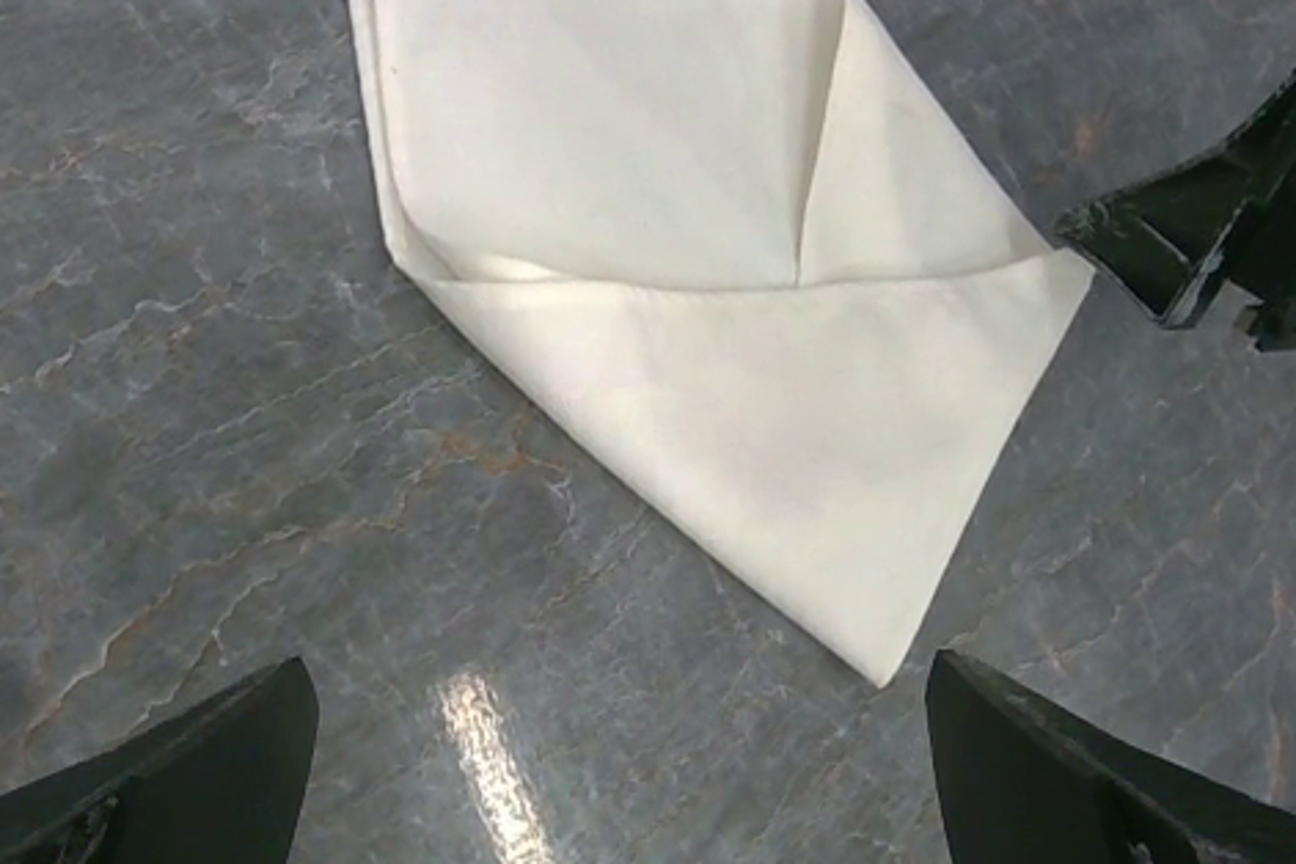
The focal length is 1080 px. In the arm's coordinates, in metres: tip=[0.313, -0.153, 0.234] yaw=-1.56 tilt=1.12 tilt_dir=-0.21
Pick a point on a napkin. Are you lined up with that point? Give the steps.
Napkin: at (672, 177)
Going straight down, the gripper lands at: (344, 722)
Error right in the picture ≈ 0.117 m
Error up in the picture ≈ 0.215 m
Picture right, in the arm's axes = (cos(yaw), sin(yaw)) = (cos(-1.56), sin(-1.56)) = (0.011, -1.000)
Picture up, in the arm's axes = (-sin(yaw), cos(yaw)) = (1.000, 0.011)
Move = error right × picture right + error up × picture up = 0.117 × (0.011, -1.000) + 0.215 × (1.000, 0.011) = (0.216, -0.115) m
Target = tip + move = (0.313, -0.153) + (0.216, -0.115) = (0.529, -0.268) m
Distance to move = √(0.216² + (-0.115)²) = 0.245 m
Lined up (within 0.02 m)? 0.245 ≥ 0.02, so no
